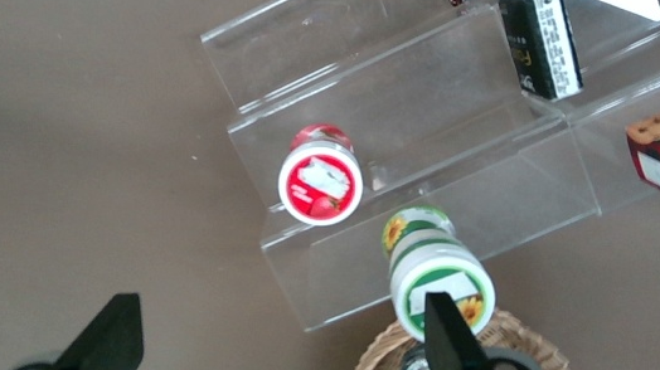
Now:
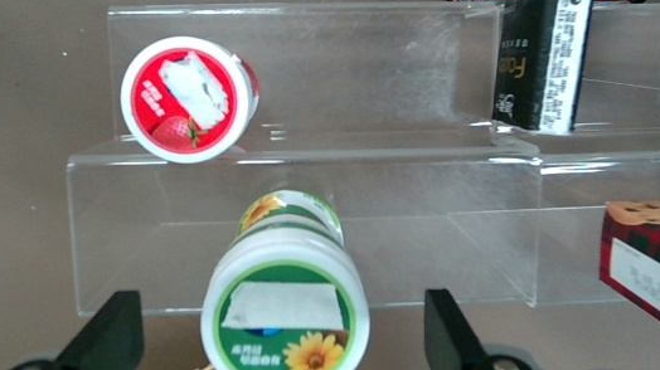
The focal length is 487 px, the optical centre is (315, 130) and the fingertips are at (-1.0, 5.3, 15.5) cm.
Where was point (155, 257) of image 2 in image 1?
[337, 280]
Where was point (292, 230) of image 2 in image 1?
[425, 247]
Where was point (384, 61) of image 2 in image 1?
[427, 81]
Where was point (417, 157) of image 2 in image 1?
[479, 153]
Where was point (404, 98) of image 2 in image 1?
[453, 100]
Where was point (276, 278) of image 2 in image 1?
[429, 280]
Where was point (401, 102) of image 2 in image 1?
[451, 104]
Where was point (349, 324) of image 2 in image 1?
[479, 287]
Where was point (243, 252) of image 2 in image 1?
[405, 272]
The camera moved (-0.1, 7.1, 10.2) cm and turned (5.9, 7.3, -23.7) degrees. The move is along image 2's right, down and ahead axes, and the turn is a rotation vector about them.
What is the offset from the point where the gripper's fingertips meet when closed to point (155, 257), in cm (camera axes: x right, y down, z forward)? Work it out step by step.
Same point in image 1: (337, 280)
Lens distortion: small
Corrected for the turn = (337, 280) rotated by (-5.9, -7.3, 23.7) degrees = (200, 320)
Disparity in y = 320 - 257 = 63 px
Pixels from centre = 320 - 130 = 190 px
Depth = (focal length * move down - pixels from centre * move ahead) / disparity = (487 * 7.1 - 190 * 10.2) / 63 = (3457.7 - 1938) / 63 = 1519.7 / 63 = 24.1 cm
Right of the camera = (x - centre x) * depth / focal length = (155 - 315) * 24.1 / 487 = -7.9 cm
Down from the camera = (y - centre y) * depth / focal length = (257 - 130) * 24.1 / 487 = 6.3 cm
From the fingertips = (right, down, depth) - fingertips = (-7.9, 6.3, 24.1) - (-1.0, 5.3, 15.5) = (-6.9, 1.0, 8.6) cm
Is that point where the fingertips would close? no
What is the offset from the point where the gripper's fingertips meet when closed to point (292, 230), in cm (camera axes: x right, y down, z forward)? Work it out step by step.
Same point in image 1: (425, 247)
Lens distortion: small
Corrected for the turn = (425, 247) rotated by (-5.9, -7.3, 23.7) degrees = (298, 321)
Disparity in y = 321 - 230 = 91 px
Pixels from centre = 321 - 130 = 191 px
Depth = (focal length * move down - pixels from centre * move ahead) / disparity = (487 * 7.1 - 191 * 10.2) / 91 = (3457.7 - 1948.2) / 91 = 1509.5 / 91 = 16.6 cm
Right of the camera = (x - centre x) * depth / focal length = (292 - 315) * 16.6 / 487 = -0.8 cm
Down from the camera = (y - centre y) * depth / focal length = (230 - 130) * 16.6 / 487 = 3.4 cm
From the fingertips = (right, down, depth) - fingertips = (-0.8, 3.4, 16.6) - (-1.0, 5.3, 15.5) = (0.2, -1.9, 1.1) cm
Is that point where the fingertips would close? maybe
